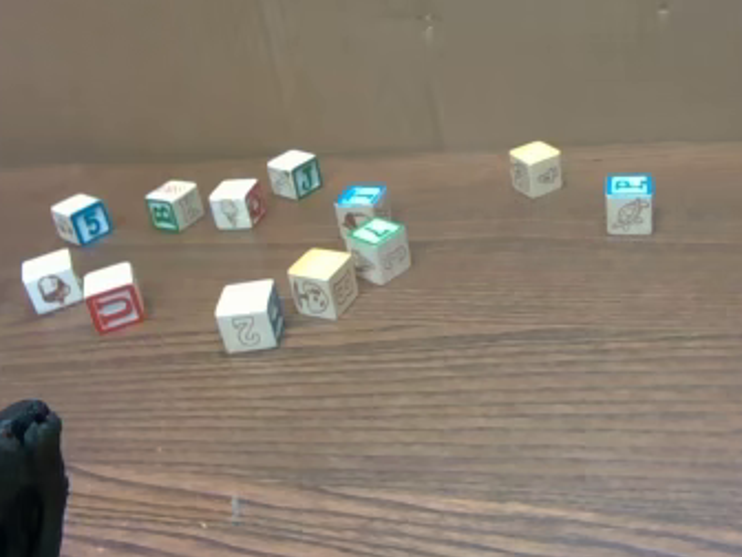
### Which side should the gripper move toward to decrease its distance from the white cube at (250, 306)?
left

### left or right: which way must the pale cube at (323, 270) be moved to line up with the gripper?
right

### Will the fingertips go beyond the white cube at (250, 306) if the gripper is pushed forward 20 cm?
no

